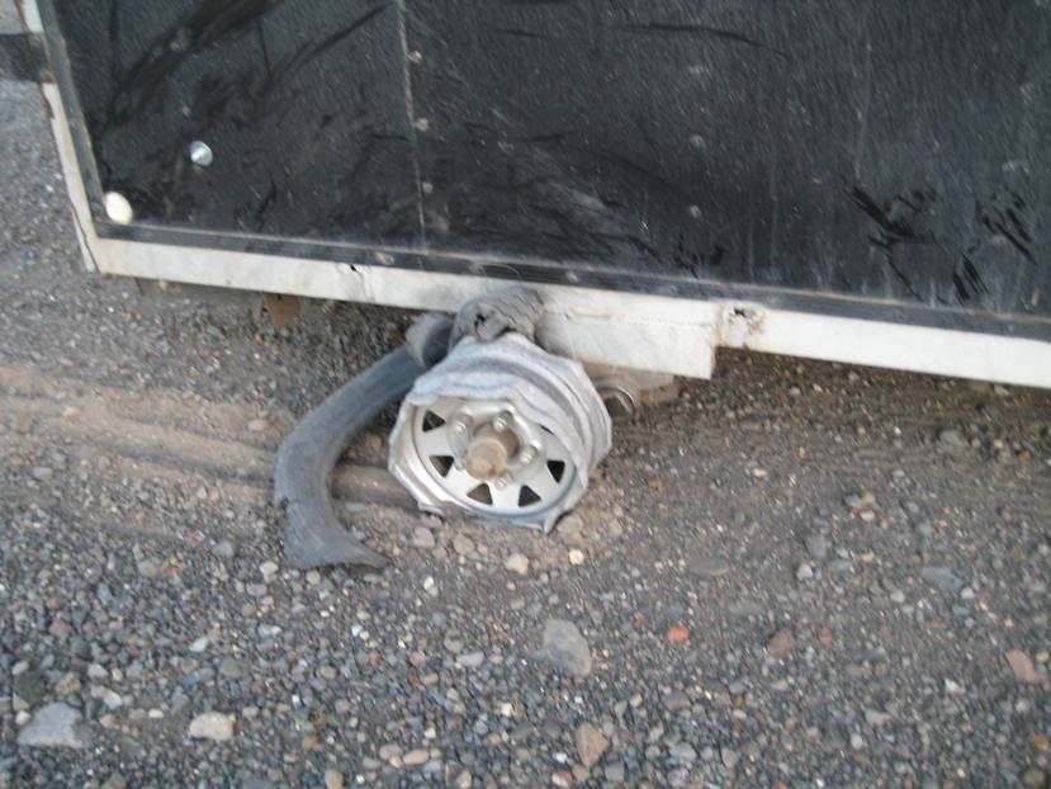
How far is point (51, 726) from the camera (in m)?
2.242
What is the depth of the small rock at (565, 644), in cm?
244.9
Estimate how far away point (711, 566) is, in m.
2.635
